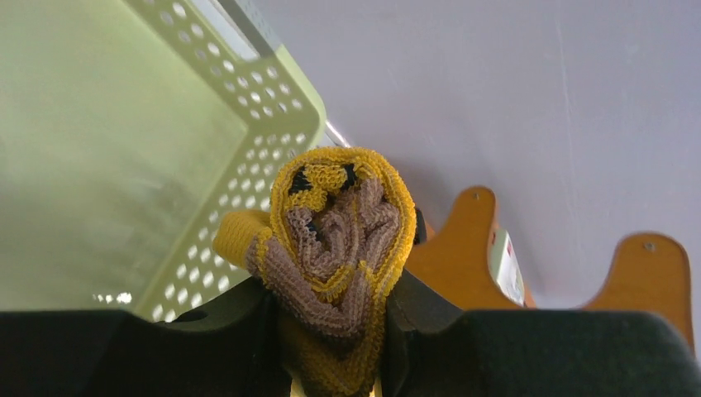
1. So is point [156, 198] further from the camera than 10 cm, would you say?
yes
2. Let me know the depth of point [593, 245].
around 43.6 cm
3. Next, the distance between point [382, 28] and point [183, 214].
around 21.0 cm
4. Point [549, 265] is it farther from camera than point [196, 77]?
yes
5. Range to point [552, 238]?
around 45.7 cm
